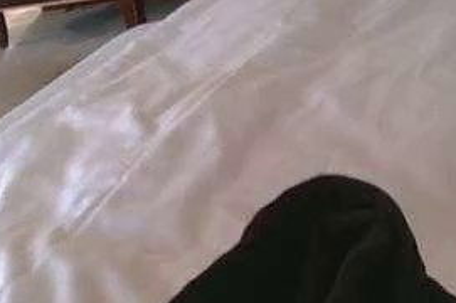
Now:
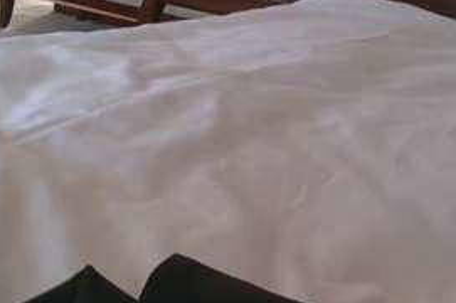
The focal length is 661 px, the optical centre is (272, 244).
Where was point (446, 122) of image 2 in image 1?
[419, 56]
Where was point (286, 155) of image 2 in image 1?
[287, 158]
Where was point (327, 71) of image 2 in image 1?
[302, 38]
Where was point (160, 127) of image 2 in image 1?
[179, 171]
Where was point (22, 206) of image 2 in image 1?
[103, 295]
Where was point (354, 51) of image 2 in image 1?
out of view
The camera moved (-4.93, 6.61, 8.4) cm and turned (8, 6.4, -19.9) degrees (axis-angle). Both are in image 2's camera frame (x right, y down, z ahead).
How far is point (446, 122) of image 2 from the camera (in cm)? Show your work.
Same point in image 1: (419, 56)
Lens distortion: small
Without the rotation = (419, 56) rotated by (-8, -6.4, 19.9) degrees = (379, 199)
Disparity in y = 199 - 122 = 77 px
Pixels from centre = 199 - 244 = -45 px
Depth = (focal length * move down - pixels from centre * move ahead) / disparity = (661 * 6.61 - (-45) * 8.4) / 77 = (4369.21 - (-378)) / 77 = 4747.21 / 77 = 61.7 cm
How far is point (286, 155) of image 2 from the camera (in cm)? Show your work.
Same point in image 1: (287, 158)
Lens distortion: small
Without the rotation = (287, 158) rotated by (-8, -6.4, 19.9) degrees = (227, 246)
Disparity in y = 246 - 155 = 91 px
Pixels from centre = 246 - 244 = 2 px
Depth = (focal length * move down - pixels from centre * move ahead) / disparity = (661 * 6.61 - 2 * 8.4) / 91 = (4369.21 - 16.8) / 91 = 4352.41 / 91 = 47.8 cm
